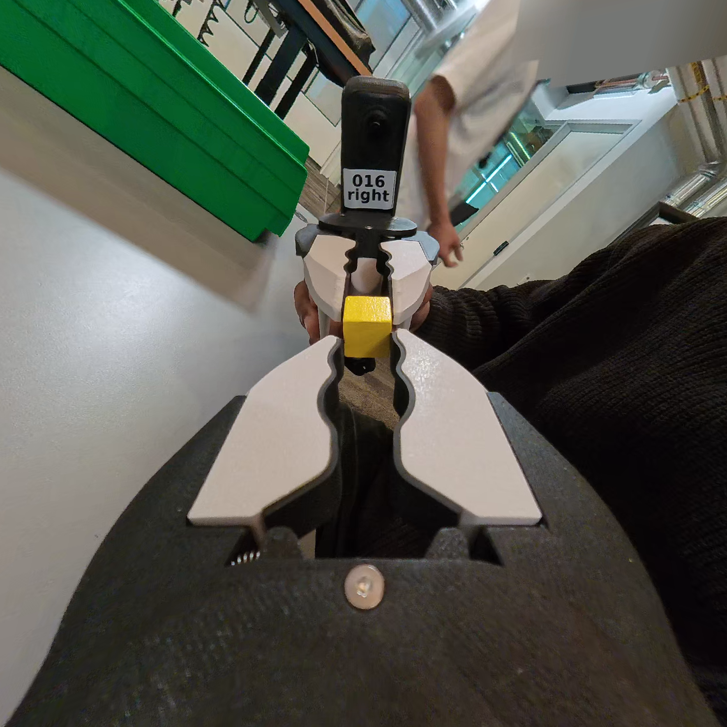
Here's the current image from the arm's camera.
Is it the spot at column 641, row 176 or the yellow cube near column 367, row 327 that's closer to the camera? the yellow cube near column 367, row 327
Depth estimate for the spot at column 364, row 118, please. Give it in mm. about 215 mm
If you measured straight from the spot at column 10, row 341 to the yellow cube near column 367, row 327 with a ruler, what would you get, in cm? about 15.4 cm
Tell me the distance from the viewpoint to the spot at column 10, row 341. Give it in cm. about 14.6 cm
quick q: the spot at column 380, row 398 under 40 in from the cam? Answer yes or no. no
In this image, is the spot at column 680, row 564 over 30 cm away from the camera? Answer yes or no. no
